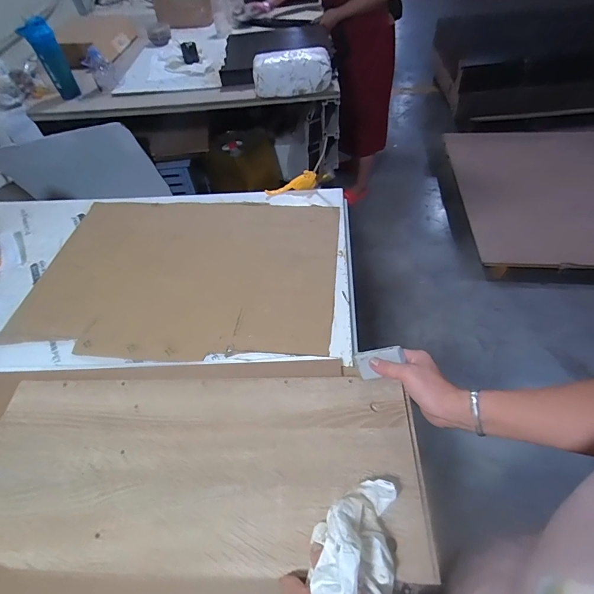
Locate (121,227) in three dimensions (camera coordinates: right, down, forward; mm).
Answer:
(-433, -171, 865)

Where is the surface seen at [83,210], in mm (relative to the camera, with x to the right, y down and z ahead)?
(-559, -226, 916)

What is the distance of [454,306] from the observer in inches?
65.82

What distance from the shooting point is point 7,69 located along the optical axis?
4.505 feet

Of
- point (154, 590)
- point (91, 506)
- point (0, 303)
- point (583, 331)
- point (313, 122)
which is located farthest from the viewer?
point (583, 331)

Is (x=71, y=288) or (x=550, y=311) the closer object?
(x=71, y=288)

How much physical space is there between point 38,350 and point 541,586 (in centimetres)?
76.7

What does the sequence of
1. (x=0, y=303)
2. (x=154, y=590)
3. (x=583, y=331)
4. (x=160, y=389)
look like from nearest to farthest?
(x=154, y=590) < (x=160, y=389) < (x=0, y=303) < (x=583, y=331)

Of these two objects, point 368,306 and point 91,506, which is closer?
point 91,506

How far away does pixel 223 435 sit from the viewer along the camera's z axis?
487 millimetres

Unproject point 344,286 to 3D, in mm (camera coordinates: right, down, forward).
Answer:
(93, -20, 688)

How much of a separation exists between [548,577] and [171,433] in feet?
1.425

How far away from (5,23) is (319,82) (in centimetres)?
170.7

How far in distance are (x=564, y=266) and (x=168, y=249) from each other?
1851 millimetres

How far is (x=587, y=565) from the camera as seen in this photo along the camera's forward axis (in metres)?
0.207

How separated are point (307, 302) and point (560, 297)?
5.251 feet

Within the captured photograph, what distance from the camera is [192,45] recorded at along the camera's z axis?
1.397 m

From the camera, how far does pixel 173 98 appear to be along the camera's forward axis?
4.278 feet

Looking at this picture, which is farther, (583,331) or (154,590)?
(583,331)

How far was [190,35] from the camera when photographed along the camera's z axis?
5.242 ft

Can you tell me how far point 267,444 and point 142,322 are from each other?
0.364 metres

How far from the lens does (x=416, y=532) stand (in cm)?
40.6

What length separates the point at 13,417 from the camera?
0.522 metres
